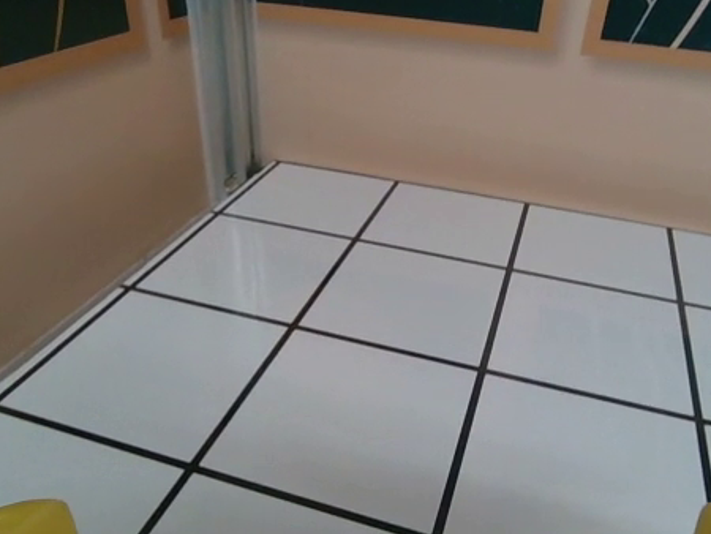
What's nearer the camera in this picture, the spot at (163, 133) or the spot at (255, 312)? the spot at (255, 312)
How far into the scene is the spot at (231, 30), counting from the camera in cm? roughly 47.9cm
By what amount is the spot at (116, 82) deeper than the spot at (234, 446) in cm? roughly 14.7cm
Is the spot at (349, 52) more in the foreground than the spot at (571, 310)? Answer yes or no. no
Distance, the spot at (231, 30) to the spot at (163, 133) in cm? roughly 9.6cm
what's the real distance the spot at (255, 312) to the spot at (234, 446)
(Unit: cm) roughly 9.6cm
